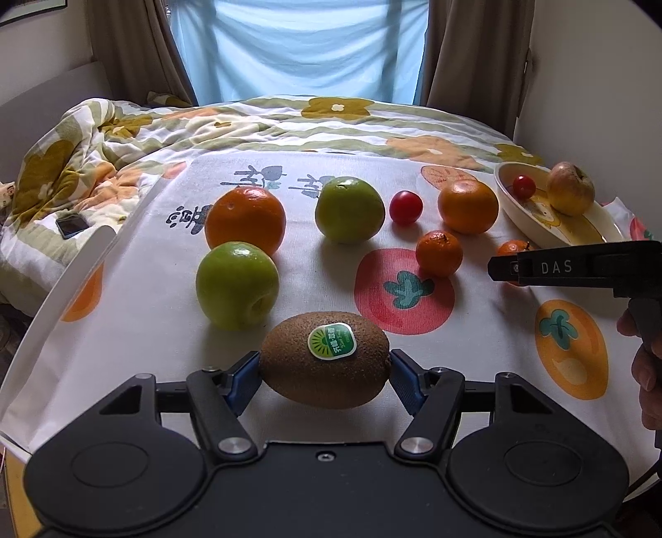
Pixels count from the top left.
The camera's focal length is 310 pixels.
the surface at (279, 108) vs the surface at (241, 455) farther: the surface at (279, 108)
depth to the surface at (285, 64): 125.9 centimeters
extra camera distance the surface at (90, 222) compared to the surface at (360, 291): 37.3 centimeters
